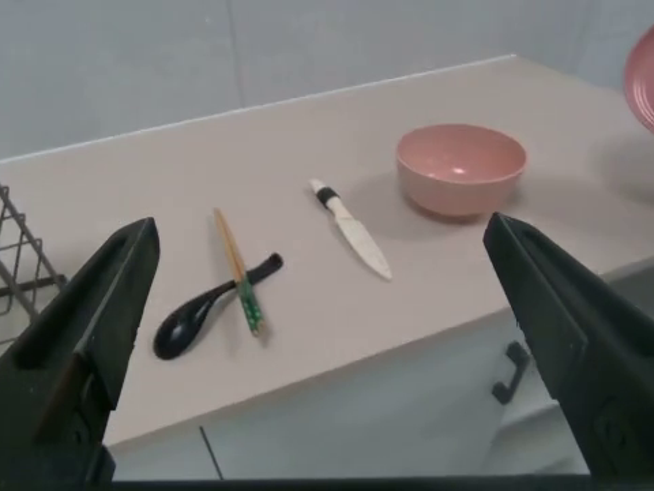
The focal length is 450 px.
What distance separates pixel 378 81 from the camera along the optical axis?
92.0cm

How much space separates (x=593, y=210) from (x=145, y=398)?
545 mm

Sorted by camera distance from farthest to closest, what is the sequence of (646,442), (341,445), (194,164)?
(194,164), (341,445), (646,442)

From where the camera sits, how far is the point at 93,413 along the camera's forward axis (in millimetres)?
80

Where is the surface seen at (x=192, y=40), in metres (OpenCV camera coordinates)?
(-0.224, -0.342, 0.724)

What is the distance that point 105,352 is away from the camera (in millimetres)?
86

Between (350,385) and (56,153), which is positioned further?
(56,153)

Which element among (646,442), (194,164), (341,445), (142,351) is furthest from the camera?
(194,164)

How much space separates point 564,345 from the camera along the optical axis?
3.70 inches

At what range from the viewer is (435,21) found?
2.936 ft

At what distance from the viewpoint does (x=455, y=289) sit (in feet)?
1.477

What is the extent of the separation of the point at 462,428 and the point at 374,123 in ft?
1.645

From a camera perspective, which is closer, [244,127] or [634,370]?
[634,370]

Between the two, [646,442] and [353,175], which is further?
[353,175]

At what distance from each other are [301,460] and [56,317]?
47.8 cm

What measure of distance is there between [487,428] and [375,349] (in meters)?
0.414

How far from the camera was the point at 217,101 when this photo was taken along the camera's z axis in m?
0.804

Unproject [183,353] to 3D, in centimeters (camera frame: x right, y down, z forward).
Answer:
(-12.9, 9.7, 38.6)

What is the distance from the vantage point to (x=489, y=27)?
95.8 cm

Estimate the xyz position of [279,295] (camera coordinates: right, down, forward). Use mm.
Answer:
(-48, 50, 446)

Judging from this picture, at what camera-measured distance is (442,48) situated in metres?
0.937

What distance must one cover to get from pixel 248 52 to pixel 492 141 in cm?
45.0

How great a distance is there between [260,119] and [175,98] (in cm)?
15.5
